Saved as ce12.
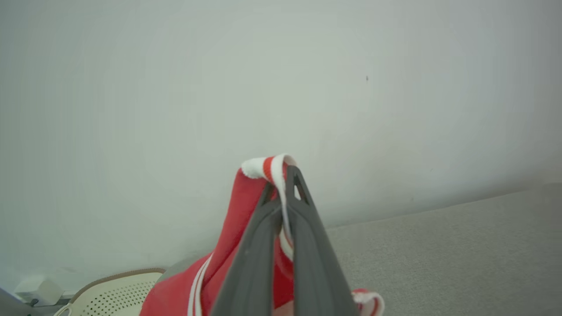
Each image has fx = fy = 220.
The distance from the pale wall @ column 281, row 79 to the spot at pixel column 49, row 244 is 624 millimeters.
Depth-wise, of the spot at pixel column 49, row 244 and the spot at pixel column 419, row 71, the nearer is the spot at pixel column 419, row 71.
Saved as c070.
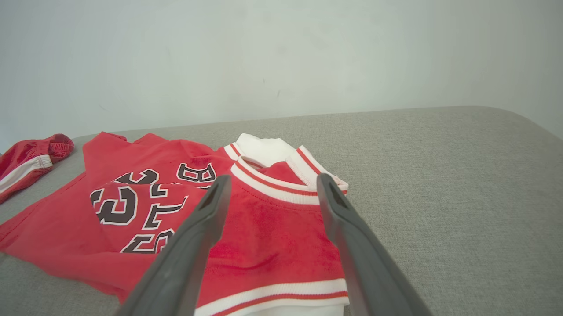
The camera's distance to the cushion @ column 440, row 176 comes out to 228 millimeters.
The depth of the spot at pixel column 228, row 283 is 162 millimeters.
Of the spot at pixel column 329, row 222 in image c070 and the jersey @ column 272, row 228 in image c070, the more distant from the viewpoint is the jersey @ column 272, row 228 in image c070.
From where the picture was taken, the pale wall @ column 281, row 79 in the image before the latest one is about 361 millimeters away.
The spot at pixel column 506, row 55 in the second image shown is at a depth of 415 millimeters.
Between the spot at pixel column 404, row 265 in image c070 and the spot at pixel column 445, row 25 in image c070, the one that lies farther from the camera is the spot at pixel column 445, row 25 in image c070.
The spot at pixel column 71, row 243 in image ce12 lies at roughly 464 millimeters from the camera.
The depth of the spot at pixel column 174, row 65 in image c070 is 536 millimeters.
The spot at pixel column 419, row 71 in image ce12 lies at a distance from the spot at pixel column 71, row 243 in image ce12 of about 805 millimeters.
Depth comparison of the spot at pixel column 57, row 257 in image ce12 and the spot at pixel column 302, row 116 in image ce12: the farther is the spot at pixel column 57, row 257 in image ce12.
